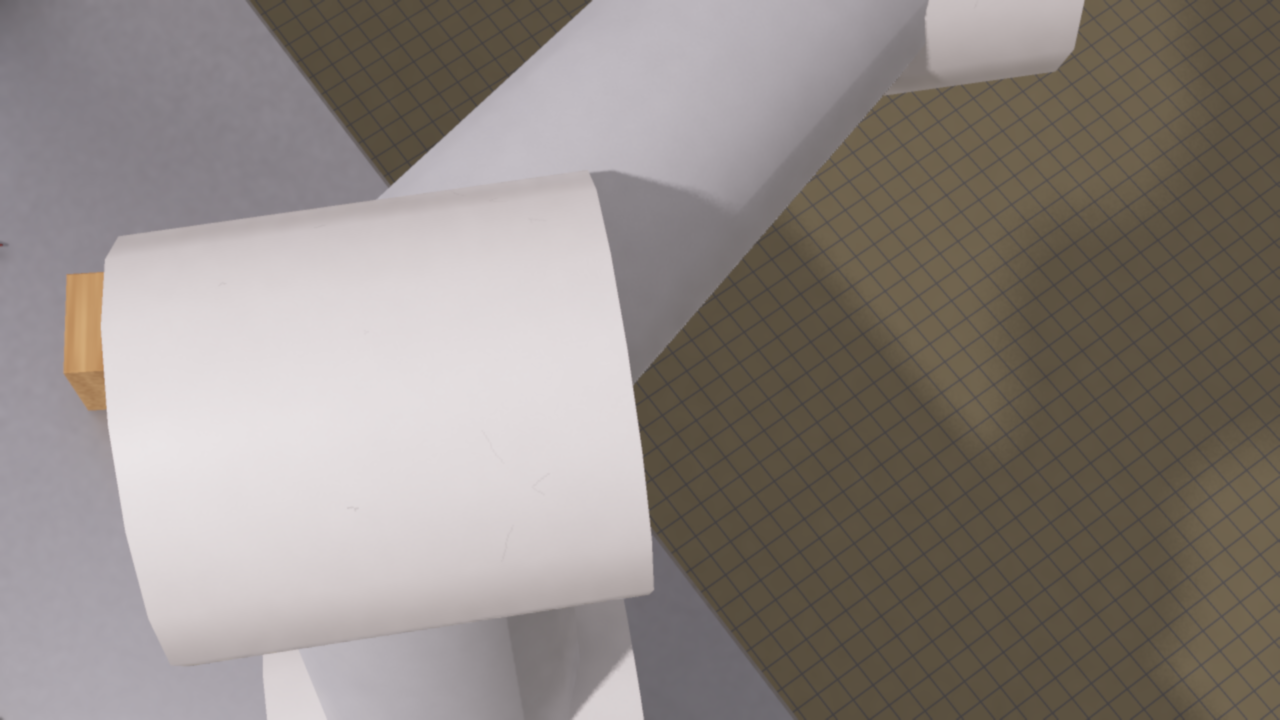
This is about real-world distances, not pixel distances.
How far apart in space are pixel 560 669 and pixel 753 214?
0.148m

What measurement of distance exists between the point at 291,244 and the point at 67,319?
445mm

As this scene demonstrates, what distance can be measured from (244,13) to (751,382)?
77.0 centimetres

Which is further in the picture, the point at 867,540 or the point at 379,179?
the point at 867,540

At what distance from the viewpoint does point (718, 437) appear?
1.679 metres

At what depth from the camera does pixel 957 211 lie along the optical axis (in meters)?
1.759

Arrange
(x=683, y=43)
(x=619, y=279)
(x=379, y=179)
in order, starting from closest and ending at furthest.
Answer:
(x=619, y=279) < (x=683, y=43) < (x=379, y=179)

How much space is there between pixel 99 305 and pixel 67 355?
2.6cm

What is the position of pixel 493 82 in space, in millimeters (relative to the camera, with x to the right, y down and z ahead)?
(-127, -241, 1802)

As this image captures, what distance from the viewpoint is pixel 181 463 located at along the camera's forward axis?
456 mm

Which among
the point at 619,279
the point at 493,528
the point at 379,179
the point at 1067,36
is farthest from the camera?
the point at 379,179

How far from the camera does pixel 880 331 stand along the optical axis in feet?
5.630

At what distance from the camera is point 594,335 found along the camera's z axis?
46.4 cm

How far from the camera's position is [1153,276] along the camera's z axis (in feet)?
5.699

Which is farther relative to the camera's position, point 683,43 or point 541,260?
point 683,43

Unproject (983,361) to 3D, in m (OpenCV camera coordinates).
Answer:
(0.282, 0.001, 1.707)

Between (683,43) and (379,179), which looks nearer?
(683,43)

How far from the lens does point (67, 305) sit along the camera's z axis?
2.939ft

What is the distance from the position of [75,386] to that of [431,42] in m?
0.964

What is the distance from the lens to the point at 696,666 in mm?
885

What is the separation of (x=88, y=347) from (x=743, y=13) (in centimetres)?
42.4

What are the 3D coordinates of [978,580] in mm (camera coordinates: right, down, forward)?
(267, 174, 1636)

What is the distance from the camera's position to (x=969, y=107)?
1797mm
